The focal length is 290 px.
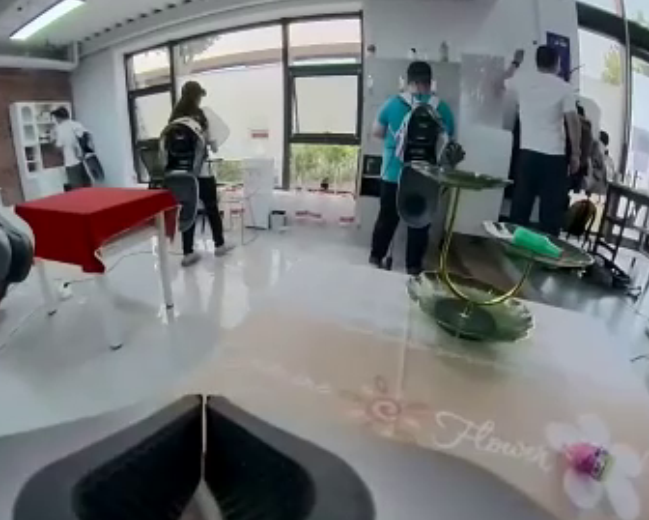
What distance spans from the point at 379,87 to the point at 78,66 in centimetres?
469.9

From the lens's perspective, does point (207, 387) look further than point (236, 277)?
No

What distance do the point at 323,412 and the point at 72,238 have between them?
1309 millimetres

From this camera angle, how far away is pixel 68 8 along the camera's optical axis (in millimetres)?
1508

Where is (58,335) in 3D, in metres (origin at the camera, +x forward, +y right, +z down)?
(1.222, -1.530, 0.482)

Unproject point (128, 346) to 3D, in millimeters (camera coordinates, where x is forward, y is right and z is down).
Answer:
(1318, -1041, 502)

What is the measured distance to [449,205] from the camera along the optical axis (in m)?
3.012

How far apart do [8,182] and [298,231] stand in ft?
14.127

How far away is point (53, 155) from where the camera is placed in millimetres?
3058

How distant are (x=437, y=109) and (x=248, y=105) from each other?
2473mm

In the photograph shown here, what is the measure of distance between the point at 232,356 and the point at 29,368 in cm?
150.3

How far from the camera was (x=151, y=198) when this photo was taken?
1339mm

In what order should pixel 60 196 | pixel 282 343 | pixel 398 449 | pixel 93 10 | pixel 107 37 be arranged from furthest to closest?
pixel 107 37
pixel 93 10
pixel 60 196
pixel 282 343
pixel 398 449

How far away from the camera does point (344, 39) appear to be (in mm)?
3154

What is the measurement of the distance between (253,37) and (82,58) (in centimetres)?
298.8

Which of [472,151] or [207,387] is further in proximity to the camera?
[472,151]

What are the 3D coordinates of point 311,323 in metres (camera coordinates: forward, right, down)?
(0.528, -0.019, 0.113)

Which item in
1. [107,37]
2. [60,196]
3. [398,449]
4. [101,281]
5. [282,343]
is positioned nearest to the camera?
[398,449]

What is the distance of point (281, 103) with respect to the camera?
349.5cm

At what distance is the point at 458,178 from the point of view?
19.61 inches

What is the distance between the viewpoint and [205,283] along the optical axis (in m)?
2.145

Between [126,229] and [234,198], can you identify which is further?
[234,198]

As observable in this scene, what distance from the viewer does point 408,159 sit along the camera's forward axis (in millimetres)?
2200
